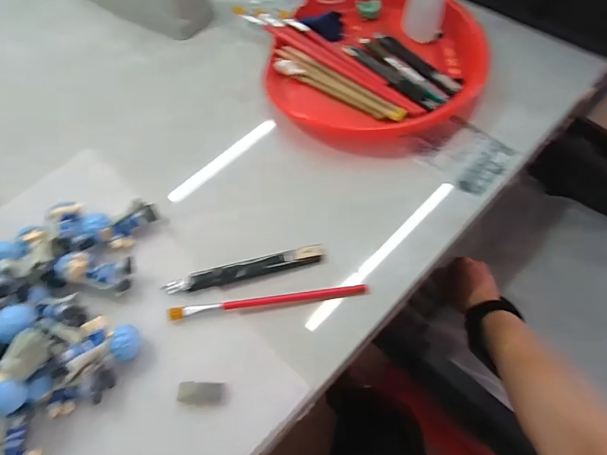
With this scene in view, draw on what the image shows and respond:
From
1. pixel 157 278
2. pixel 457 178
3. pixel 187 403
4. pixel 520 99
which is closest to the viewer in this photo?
pixel 187 403

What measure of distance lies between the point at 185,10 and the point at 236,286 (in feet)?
1.191

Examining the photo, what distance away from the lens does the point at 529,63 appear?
483mm

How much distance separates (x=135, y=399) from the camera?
1.090ft

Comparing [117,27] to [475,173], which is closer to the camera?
[475,173]

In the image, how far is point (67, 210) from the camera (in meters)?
0.386

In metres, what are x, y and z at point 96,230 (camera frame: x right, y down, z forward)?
(-0.184, 0.003, 0.385)

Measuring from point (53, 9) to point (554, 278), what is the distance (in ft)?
2.564

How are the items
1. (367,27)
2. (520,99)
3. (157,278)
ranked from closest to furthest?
(157,278) < (520,99) < (367,27)

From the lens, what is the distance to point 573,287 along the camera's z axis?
58.7cm

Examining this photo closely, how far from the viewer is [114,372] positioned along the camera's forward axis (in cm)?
34.0

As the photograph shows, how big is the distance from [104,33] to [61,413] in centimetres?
46.2

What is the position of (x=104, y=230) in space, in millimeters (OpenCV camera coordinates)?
(-178, 2, 388)

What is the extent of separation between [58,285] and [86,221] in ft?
0.199

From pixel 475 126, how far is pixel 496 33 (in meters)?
0.159

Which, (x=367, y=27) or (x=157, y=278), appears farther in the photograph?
(x=367, y=27)

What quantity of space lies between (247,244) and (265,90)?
0.179m

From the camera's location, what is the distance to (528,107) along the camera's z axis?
45.4cm

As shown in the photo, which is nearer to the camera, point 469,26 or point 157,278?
point 157,278

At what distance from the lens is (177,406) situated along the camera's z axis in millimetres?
322

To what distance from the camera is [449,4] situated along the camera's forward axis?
50.1 centimetres

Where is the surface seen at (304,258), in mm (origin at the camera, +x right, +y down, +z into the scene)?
(2, 27, 380)

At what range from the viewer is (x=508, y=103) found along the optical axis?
460 mm
